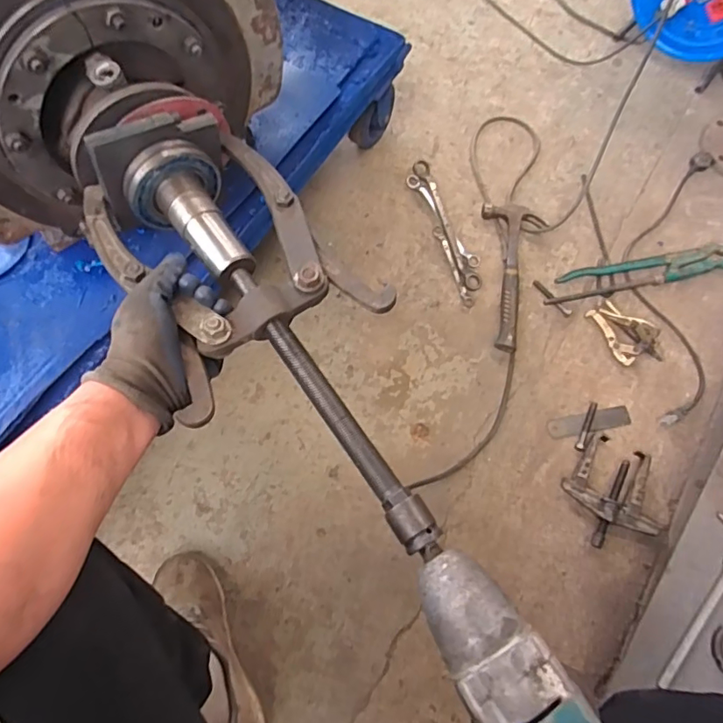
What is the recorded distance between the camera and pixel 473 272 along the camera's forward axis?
1.024 meters

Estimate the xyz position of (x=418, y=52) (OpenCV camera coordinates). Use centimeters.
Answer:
(13.7, -73.8, 124.5)

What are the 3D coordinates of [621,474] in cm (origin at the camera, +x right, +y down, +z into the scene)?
(44.6, 19.5, 89.8)

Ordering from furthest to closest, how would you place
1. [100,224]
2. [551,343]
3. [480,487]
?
1. [551,343]
2. [480,487]
3. [100,224]

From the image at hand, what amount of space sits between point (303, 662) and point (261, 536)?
0.199 m

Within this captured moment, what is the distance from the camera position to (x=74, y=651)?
14.93 inches

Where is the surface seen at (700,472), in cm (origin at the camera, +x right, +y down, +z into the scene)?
(58.4, 19.1, 89.8)

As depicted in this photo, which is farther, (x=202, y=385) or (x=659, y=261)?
(x=659, y=261)

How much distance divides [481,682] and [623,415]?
0.719 m

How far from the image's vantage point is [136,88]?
0.513m

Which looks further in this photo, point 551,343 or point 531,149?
point 531,149

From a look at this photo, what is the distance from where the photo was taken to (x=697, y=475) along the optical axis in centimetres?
90.0

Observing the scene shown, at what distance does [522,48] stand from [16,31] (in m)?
1.146

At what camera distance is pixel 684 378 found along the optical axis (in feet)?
3.172

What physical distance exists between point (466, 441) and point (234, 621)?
482 millimetres

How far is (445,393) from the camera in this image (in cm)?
96.0

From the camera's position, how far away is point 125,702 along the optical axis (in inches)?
15.70

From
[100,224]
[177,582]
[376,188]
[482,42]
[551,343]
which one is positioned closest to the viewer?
[100,224]

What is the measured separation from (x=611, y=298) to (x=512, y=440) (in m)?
0.355

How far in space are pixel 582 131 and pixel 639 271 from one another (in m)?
0.366

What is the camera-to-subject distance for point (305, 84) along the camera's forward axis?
0.920m

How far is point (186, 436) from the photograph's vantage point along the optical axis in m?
0.922

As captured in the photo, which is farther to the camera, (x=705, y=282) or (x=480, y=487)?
(x=705, y=282)
